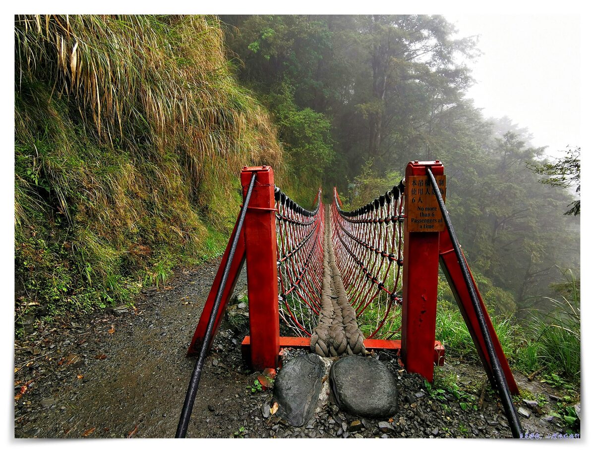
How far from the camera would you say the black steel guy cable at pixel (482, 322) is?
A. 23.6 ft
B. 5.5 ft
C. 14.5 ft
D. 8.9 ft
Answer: B
